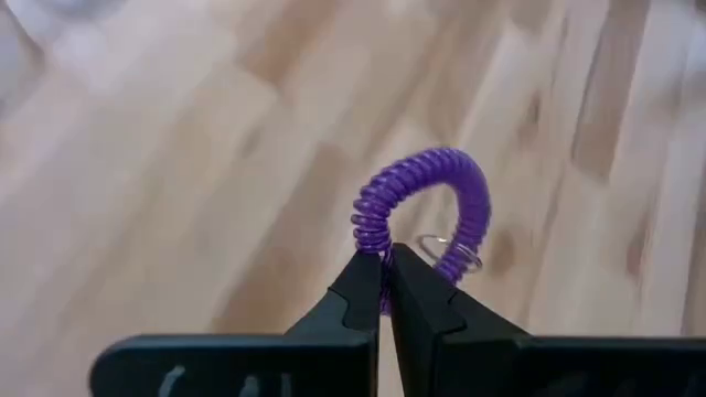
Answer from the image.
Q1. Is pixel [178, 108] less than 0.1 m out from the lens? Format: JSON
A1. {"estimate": false}

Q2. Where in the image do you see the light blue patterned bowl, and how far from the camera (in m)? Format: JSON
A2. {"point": null, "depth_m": null}

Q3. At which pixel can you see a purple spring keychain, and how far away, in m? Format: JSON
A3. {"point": [425, 210], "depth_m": 0.252}

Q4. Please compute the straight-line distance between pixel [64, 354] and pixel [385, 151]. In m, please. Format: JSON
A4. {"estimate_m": 0.221}

